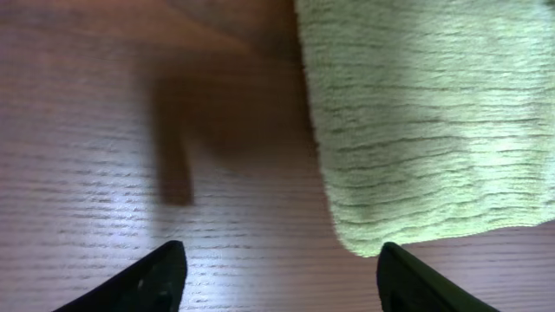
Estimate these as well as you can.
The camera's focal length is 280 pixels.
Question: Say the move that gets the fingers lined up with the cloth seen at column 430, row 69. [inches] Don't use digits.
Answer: Right by three inches, up by two inches.

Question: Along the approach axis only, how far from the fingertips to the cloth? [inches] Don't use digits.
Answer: Two inches.

